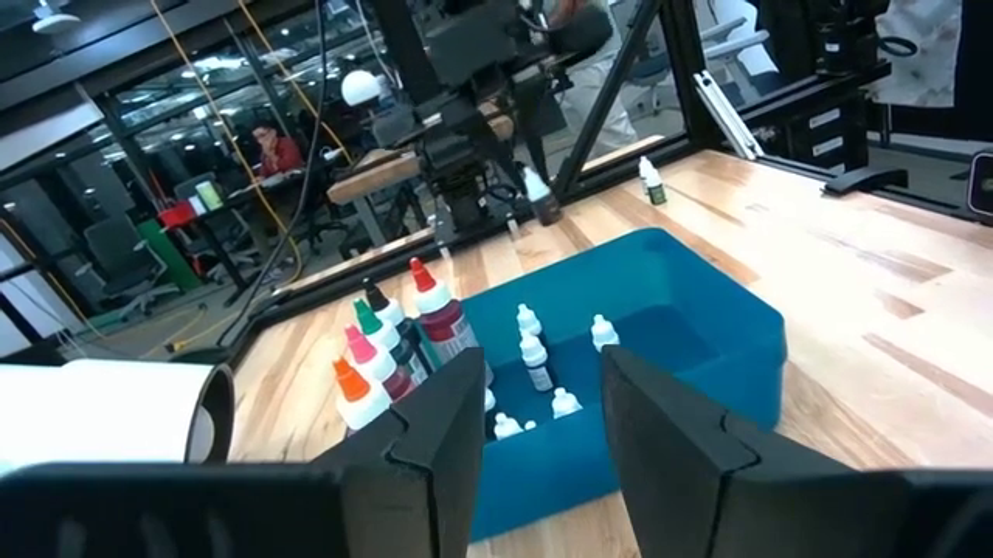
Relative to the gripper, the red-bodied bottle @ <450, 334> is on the left.
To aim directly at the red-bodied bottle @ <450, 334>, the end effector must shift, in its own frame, down.
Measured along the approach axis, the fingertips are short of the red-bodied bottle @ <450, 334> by 25.5 cm.
